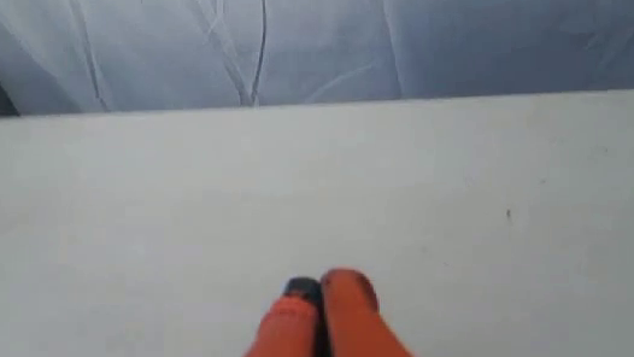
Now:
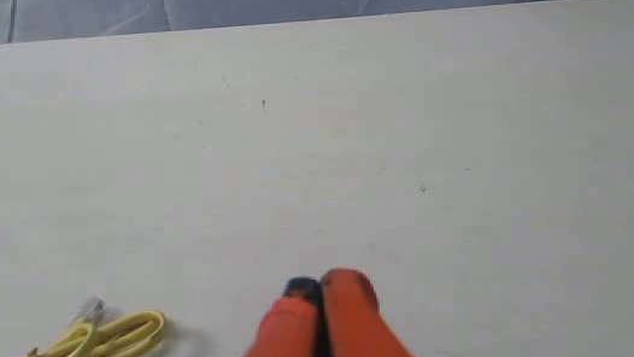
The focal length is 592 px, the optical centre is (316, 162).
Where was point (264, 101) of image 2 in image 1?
[510, 208]
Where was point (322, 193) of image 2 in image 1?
[581, 346]
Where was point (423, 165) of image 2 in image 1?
out of view
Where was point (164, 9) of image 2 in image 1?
[395, 60]
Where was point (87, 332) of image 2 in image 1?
out of view
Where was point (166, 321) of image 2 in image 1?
out of view
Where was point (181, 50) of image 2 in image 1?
[419, 127]
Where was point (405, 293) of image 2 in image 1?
out of view
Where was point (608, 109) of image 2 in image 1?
out of view
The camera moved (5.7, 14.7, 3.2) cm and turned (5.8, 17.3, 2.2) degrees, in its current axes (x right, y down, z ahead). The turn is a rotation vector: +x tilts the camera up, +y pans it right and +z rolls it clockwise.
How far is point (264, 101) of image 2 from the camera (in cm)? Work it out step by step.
In image 1: (510, 208)
Lens distortion: small
Corrected for the turn = (510, 208) rotated by (-5.8, -17.3, -2.2) degrees = (328, 262)
Shift in y = 262 − 101 = 161 px
Pixels from centre = 262 − 162 = 100 px
Depth = (focal length × move down − pixels from centre × move ahead) / shift = (592 × 14.7 − 100 × 3.2) / 161 = (8702.4 − 320) / 161 = 8382.4 / 161 = 52.1 cm
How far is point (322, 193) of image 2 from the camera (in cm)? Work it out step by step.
In image 1: (581, 346)
Lens distortion: small
Corrected for the turn = (581, 346) rotated by (-5.8, -17.3, -2.2) degrees = (399, 389)
Shift in y = 389 − 193 = 196 px
Pixels from centre = 389 − 162 = 227 px
Depth = (focal length × move down − pixels from centre × move ahead) / shift = (592 × 14.7 − 227 × 3.2) / 196 = (8702.4 − 726.4) / 196 = 7976 / 196 = 40.7 cm
